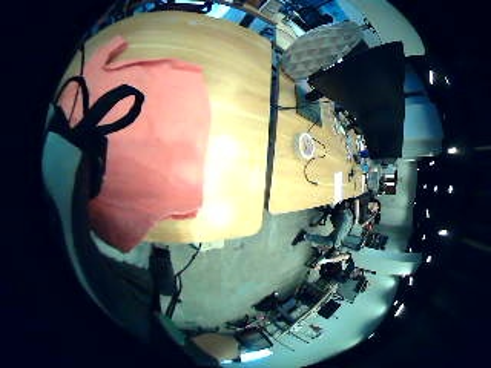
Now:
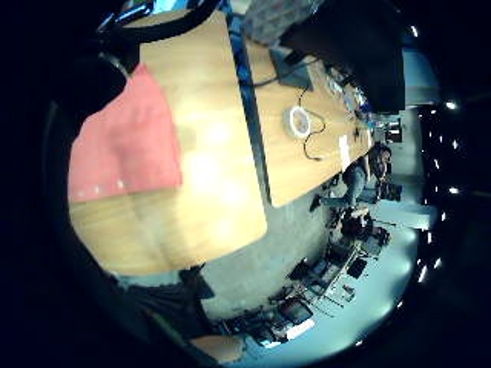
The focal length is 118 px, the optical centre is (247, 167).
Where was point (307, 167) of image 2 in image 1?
[304, 188]
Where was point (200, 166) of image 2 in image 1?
[225, 146]
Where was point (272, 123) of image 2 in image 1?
[284, 140]
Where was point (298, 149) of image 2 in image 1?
[300, 168]
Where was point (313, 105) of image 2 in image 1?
[320, 136]
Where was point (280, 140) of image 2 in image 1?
[287, 155]
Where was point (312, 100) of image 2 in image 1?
[319, 132]
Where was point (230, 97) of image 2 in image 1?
[261, 107]
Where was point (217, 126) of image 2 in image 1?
[247, 123]
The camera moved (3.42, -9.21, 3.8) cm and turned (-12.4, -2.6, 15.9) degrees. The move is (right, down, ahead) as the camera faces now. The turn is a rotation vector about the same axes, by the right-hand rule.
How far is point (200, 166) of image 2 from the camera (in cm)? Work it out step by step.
Match in image 1: (225, 146)
Lens distortion: small
Corrected for the turn = (225, 146) rotated by (12.4, 2.6, -15.9) degrees = (221, 125)
Disparity in y = 125 - 166 = -41 px
Pixels from centre = 125 - 167 = -42 px
Depth = (focal length * move down - pixels from centre * move ahead) / disparity = (118 * (-9.21) - (-42) * 3.8) / (-41) = (-1086.78 - (-159.6)) / (-41) = -927.18 / (-41) = 22.6 cm
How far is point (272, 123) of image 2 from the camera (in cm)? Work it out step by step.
Match in image 1: (284, 140)
Lens distortion: small
Corrected for the turn = (284, 140) rotated by (12.4, 2.6, -15.9) degrees = (280, 100)
Disparity in y = 100 - 123 = -23 px
Pixels from centre = 100 - 167 = -67 px
Depth = (focal length * move down - pixels from centre * move ahead) / disparity = (118 * (-9.21) - (-67) * 3.8) / (-23) = (-1086.78 - (-254.6)) / (-23) = -832.18 / (-23) = 36.2 cm
